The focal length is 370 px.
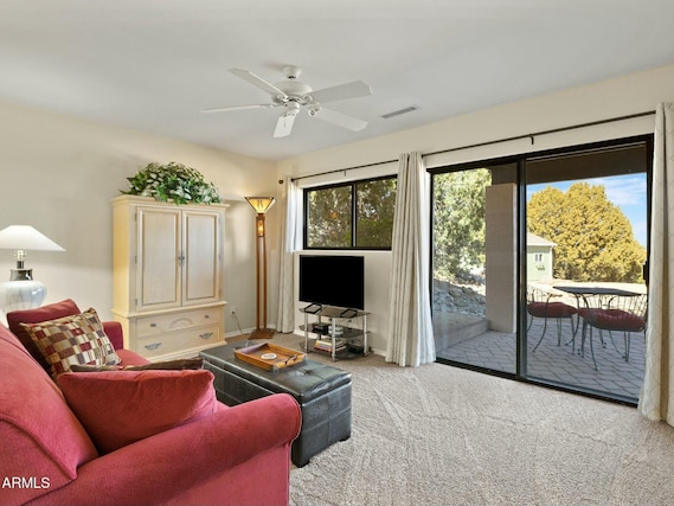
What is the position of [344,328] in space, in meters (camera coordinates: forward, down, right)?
(4.38, 0.90, 0.09)

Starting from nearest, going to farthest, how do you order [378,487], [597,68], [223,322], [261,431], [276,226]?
[261,431], [378,487], [597,68], [223,322], [276,226]

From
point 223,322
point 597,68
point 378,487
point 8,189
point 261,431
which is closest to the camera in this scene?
point 261,431

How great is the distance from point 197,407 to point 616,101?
11.4ft

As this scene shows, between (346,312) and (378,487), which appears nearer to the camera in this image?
(378,487)

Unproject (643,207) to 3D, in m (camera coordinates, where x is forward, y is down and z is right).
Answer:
(2.80, -0.35, 2.38)

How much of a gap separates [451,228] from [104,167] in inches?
147

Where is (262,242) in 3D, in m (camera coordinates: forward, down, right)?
(5.21, -0.15, -1.05)

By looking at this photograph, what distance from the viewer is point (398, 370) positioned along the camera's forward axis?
12.1 feet

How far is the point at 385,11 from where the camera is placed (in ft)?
6.69

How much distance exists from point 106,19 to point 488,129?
3.07 m

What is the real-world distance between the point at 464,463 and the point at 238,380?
148cm

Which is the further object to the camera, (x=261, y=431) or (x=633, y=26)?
(x=633, y=26)

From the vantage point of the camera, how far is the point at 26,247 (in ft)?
9.46

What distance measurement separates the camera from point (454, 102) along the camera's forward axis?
3309mm

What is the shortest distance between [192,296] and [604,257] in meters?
4.02

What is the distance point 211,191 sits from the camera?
4.24 metres

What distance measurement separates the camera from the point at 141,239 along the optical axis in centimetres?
376

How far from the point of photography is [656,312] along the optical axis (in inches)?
100

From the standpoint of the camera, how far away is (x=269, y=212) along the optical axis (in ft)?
18.1

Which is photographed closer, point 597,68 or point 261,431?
point 261,431

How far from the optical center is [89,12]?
2060mm

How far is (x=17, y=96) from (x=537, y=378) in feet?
17.0
